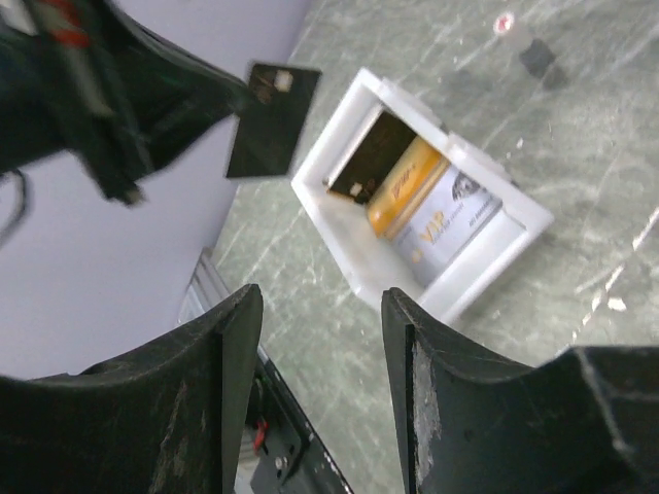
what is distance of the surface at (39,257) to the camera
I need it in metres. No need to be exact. About 0.56m.
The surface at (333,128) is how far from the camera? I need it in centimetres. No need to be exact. About 35cm.
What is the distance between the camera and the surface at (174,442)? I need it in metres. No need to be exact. About 0.07m.
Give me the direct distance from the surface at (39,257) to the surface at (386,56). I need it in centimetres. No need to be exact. About 53cm.
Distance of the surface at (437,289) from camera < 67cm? Yes.
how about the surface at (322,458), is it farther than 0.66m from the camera No.
